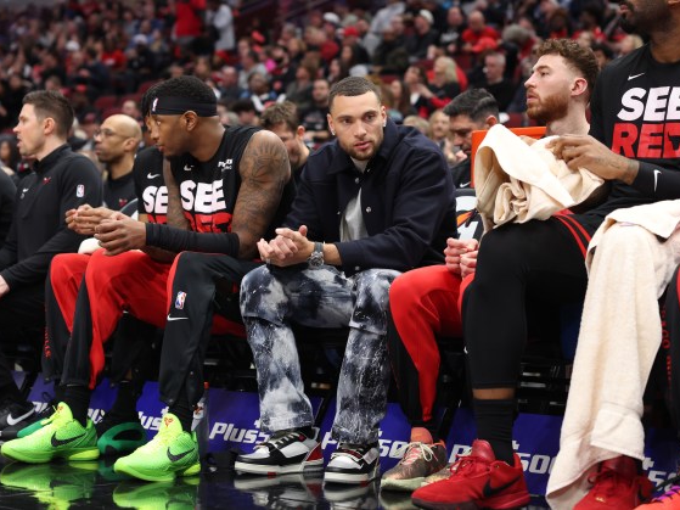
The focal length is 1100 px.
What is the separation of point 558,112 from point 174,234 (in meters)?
1.65

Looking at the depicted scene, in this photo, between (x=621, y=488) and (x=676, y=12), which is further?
(x=676, y=12)

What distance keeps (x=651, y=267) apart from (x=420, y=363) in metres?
1.02

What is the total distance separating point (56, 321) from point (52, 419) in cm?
61

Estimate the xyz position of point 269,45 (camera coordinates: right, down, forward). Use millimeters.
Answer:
(-1046, -3102, 16248)

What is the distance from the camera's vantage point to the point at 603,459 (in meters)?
3.14

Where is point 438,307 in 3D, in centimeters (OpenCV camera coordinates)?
(36, 19, 396)

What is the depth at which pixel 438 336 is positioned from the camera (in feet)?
13.4

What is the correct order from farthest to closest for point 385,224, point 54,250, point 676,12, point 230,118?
point 230,118
point 54,250
point 385,224
point 676,12

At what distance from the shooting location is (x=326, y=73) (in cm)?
1405

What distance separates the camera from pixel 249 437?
4.68 metres

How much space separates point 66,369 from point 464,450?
1.75m

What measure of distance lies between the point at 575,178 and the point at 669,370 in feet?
2.36

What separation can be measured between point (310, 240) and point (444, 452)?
1.18 meters

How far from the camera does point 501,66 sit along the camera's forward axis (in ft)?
35.6

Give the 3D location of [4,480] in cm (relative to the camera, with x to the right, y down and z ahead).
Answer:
(-126, 85, 413)

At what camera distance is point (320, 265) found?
14.2 feet

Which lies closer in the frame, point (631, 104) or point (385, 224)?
point (631, 104)

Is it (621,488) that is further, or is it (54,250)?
(54,250)

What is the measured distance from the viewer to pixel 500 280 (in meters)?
3.37

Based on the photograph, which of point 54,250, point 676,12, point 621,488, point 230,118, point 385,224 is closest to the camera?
point 621,488

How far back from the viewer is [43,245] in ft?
19.0

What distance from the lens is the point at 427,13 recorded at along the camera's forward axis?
14.1 metres
